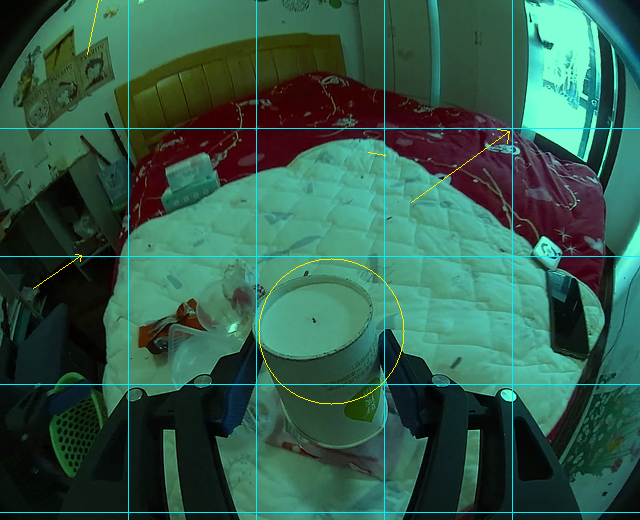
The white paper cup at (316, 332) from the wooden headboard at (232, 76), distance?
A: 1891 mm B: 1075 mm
A
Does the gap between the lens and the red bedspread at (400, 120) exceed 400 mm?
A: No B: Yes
B
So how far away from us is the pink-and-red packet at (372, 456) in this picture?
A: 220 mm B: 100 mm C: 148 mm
C
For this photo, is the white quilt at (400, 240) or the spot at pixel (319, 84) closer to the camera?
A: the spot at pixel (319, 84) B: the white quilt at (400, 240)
B
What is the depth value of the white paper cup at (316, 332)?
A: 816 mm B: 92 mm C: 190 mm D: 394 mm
B
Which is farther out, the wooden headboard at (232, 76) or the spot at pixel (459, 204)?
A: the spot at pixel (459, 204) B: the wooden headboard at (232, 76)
B
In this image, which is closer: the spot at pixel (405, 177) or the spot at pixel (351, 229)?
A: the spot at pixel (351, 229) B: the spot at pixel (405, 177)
A
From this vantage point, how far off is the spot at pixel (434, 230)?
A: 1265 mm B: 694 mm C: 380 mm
C
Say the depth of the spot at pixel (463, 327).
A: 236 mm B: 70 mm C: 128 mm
A
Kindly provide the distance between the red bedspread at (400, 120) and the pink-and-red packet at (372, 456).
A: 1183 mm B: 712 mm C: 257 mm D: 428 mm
A
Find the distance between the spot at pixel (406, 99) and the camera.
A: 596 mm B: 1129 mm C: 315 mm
B
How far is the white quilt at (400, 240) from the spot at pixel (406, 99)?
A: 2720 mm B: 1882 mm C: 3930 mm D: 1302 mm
D
